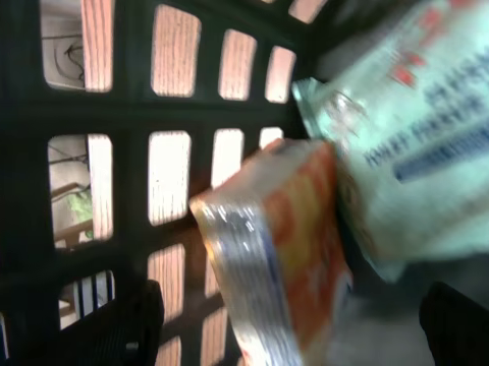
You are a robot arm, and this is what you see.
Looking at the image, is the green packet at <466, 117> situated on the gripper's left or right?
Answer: Right
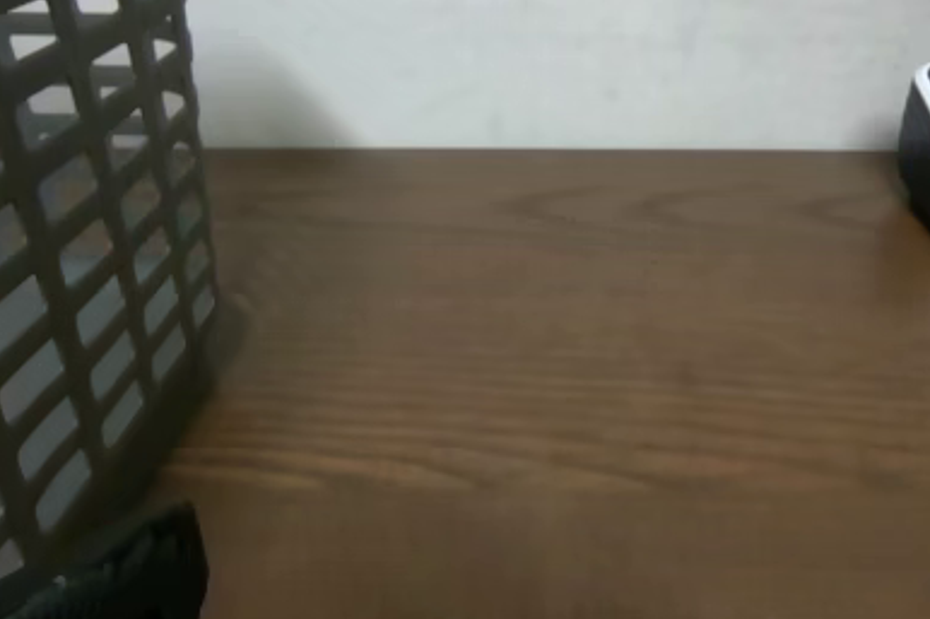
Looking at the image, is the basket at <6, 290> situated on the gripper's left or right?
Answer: Left
